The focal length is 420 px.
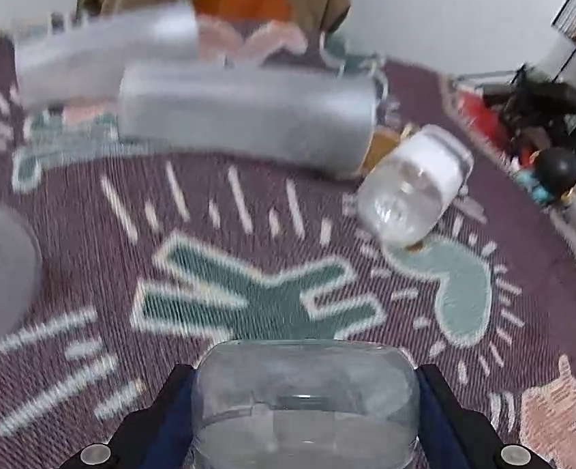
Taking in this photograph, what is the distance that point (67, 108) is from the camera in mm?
302

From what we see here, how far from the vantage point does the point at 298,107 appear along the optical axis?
0.288 m

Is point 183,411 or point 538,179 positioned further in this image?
point 538,179

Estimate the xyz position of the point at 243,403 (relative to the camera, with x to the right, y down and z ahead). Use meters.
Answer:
(-0.011, 0.040, 0.095)

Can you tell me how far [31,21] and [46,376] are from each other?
331mm

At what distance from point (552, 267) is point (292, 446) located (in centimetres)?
39.7

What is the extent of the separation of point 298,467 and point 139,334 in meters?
0.148

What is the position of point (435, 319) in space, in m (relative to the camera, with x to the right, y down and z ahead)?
(0.105, 0.060, 0.281)

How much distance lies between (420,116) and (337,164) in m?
0.234

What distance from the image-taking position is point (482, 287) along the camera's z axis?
320 mm

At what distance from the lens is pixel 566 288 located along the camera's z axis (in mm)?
355

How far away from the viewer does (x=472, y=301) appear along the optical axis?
305mm

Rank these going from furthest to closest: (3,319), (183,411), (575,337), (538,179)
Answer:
(538,179) → (575,337) → (3,319) → (183,411)

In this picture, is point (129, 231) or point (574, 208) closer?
point (129, 231)

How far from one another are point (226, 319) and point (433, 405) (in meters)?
0.155

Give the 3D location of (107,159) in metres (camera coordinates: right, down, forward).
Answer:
(-0.130, -0.055, 0.280)

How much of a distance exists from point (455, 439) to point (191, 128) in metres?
0.271

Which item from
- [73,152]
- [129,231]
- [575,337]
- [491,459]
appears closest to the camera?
[491,459]

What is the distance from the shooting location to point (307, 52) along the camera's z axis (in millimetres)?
460

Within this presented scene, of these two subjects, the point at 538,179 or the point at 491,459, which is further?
the point at 538,179

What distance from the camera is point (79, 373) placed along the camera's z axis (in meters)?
0.182

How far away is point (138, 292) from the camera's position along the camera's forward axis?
0.731 ft

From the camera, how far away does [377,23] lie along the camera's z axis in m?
1.211
